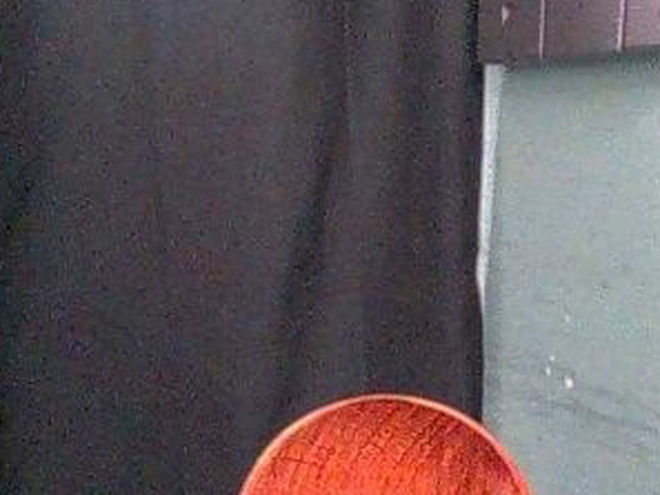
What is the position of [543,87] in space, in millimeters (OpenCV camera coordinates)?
(202, -152, 830)

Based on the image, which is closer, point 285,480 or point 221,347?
point 285,480

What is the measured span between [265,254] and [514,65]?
12.08 inches

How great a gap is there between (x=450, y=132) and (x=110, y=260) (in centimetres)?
35.4

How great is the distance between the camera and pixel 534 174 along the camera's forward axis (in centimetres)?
84.8

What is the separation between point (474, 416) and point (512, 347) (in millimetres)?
87

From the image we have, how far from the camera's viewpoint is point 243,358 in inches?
34.38

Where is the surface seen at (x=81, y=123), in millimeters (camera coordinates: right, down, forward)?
(-224, -112, 784)

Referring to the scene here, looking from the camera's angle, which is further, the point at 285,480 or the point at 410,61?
the point at 410,61

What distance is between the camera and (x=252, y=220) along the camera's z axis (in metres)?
0.853

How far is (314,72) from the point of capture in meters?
0.845

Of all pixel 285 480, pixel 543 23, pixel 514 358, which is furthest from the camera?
pixel 514 358

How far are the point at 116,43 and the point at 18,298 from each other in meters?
0.246

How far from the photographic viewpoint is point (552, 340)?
0.841 meters

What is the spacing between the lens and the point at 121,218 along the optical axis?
811 millimetres

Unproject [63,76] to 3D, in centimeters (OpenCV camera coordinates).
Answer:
(-23.6, -15.2, 77.1)

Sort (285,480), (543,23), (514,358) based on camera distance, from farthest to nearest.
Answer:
(514,358)
(543,23)
(285,480)

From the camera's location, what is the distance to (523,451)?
883 mm

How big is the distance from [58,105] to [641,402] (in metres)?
0.573

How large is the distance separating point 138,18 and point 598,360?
1.701 feet

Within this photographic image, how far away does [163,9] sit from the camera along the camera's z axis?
0.796 meters

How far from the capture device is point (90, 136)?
0.789 m

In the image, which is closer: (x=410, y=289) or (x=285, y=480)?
(x=285, y=480)
